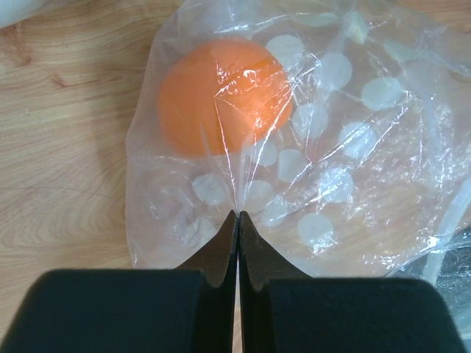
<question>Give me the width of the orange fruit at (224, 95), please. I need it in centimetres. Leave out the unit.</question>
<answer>6.8</answer>
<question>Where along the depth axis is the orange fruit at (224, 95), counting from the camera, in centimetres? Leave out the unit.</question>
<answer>13.1</answer>
